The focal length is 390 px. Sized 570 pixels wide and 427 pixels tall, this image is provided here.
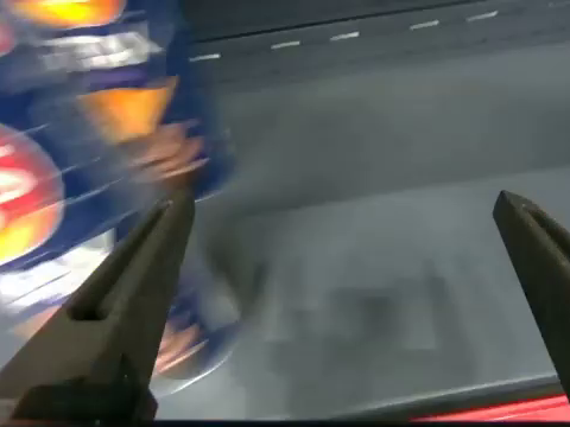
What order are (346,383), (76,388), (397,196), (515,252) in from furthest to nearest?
(397,196)
(346,383)
(515,252)
(76,388)

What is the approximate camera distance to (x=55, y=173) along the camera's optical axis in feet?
0.349

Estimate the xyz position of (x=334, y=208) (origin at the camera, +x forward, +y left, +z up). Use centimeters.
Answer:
(27.8, -3.6, 0.4)

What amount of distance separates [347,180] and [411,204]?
0.051 m

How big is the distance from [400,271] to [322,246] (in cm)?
5.4

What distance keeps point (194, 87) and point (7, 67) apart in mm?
155

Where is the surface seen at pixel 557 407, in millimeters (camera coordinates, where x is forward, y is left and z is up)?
(183, -137, -98)

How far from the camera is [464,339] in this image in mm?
206

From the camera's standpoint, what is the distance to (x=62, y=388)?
0.210ft

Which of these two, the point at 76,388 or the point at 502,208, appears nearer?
the point at 76,388

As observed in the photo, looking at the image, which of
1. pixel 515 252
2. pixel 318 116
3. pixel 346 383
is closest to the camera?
pixel 515 252

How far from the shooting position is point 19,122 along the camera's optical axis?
0.095m

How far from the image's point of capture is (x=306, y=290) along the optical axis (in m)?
0.241

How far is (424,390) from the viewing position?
0.194 metres

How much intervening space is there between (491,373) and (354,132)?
0.205 m

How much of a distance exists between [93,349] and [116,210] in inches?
2.42

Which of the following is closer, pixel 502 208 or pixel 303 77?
pixel 502 208

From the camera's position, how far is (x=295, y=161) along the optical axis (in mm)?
312

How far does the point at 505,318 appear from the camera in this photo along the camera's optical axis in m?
0.210

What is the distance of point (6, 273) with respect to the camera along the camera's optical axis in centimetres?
12.3

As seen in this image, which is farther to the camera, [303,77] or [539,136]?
[303,77]

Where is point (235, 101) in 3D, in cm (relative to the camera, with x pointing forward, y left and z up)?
(37.1, 4.5, 10.5)

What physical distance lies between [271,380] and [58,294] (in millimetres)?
119
